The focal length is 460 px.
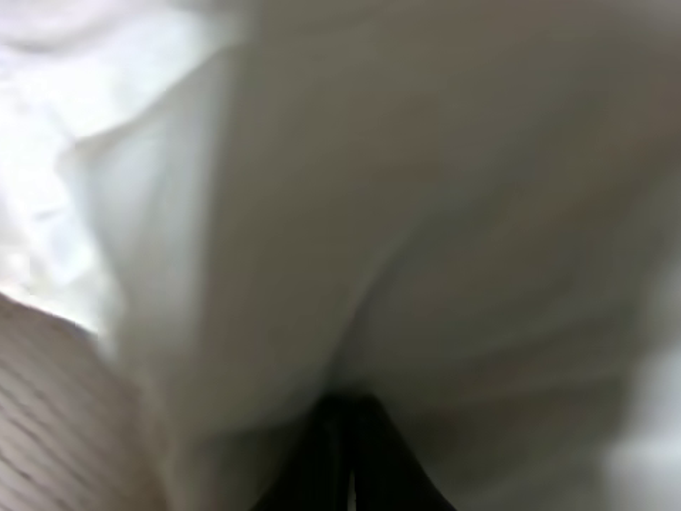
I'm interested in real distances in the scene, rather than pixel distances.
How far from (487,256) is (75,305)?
8.6 centimetres

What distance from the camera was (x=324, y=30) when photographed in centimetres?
9.1

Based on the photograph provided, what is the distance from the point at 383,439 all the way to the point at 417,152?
0.054 m

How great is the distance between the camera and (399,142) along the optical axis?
0.302 ft

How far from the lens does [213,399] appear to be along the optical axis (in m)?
0.102

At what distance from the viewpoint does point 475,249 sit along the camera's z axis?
0.316 feet

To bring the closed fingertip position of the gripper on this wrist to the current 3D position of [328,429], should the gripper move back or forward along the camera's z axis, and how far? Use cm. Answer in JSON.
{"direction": "back", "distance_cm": 1.8}

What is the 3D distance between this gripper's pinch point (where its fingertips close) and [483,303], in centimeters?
3.7

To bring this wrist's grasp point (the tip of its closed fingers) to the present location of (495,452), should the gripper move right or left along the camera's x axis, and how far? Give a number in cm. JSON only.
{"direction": "right", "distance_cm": 3.2}

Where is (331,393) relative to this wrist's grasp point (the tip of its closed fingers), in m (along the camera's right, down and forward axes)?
(-0.003, -0.004, 0.005)

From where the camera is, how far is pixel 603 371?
9.6 centimetres

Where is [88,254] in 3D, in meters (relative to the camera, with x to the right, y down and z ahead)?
(-0.052, 0.000, 0.096)

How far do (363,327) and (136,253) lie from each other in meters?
0.050

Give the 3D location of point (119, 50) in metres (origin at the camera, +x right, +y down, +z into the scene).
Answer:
(-0.042, -0.039, 0.088)

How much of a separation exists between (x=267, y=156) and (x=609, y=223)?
7.2cm

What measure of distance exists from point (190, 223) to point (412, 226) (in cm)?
4.6

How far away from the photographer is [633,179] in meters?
0.092

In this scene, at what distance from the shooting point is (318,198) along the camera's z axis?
9.7 centimetres

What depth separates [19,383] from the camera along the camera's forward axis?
10.8 cm

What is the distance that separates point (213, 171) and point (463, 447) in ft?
0.257

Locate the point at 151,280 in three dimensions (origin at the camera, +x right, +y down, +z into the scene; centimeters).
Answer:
(-4.0, 0.5, 9.9)

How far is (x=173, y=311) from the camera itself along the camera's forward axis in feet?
0.329
